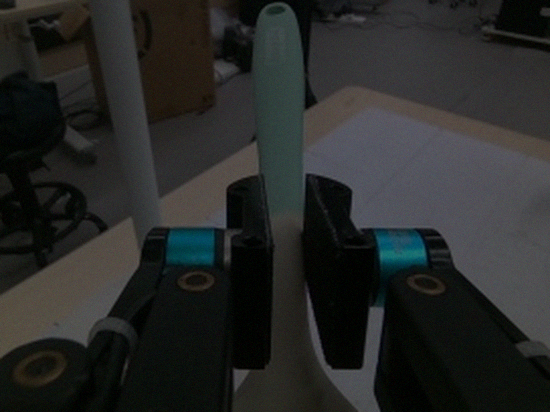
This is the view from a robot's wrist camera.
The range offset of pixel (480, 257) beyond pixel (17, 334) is 3.8 in.
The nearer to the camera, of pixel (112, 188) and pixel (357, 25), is pixel (112, 188).
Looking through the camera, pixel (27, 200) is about 46.9 in away.
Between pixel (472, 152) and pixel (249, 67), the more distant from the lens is pixel (249, 67).
